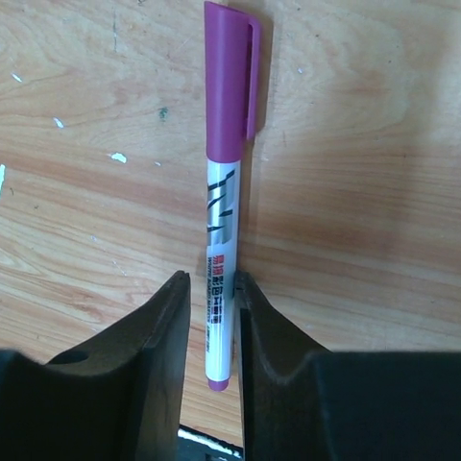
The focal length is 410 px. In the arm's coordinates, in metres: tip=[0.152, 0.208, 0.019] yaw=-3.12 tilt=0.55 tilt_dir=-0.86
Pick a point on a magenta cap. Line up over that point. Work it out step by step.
Magenta cap: at (231, 26)
Spot straight below the gripper: (212, 282)
Offset right in the image ≈ 0.010 m
Offset up in the image ≈ 0.084 m
Image right, in the arm's axes = (cos(yaw), sin(yaw)) = (cos(-3.12), sin(-3.12)) = (-1.000, -0.022)
Image up, in the arm's axes = (-sin(yaw), cos(yaw)) = (0.022, -1.000)
Move = offset right · image right + offset up · image up = 0.010 · (-1.000, -0.022) + 0.084 · (0.022, -1.000) = (-0.008, -0.084) m
Target = tip + move = (0.152, 0.208) + (-0.008, -0.084) = (0.144, 0.124) m
Distance to move = √((-0.008)² + (-0.084)²) = 0.084 m
Lined up to begin with (within 0.02 m)? 0.084 ≥ 0.02, so no
